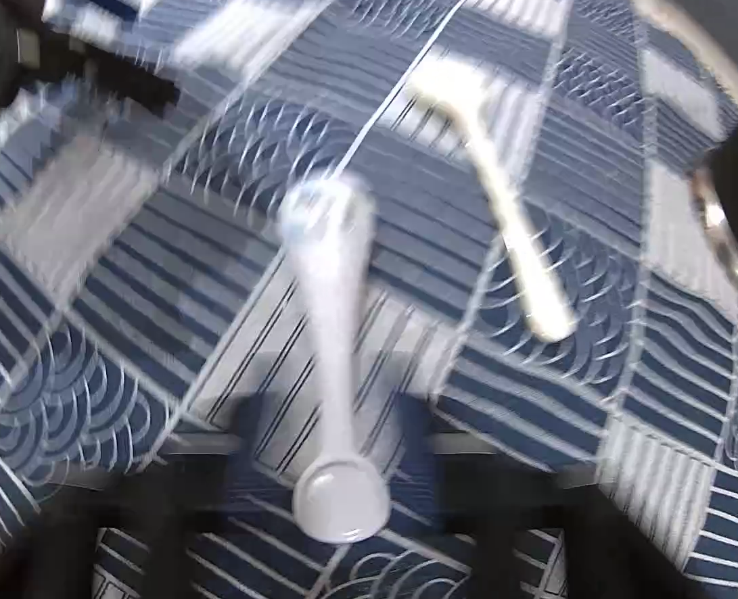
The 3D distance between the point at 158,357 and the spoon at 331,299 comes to 7.0 cm.
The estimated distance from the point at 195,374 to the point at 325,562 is 8.2 cm.
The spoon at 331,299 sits 14.4 cm from the camera.
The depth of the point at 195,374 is 14.1 cm.
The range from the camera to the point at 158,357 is 14.2 cm.
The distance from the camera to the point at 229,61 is 19.9 cm.
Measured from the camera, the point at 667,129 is 20.4 cm away.
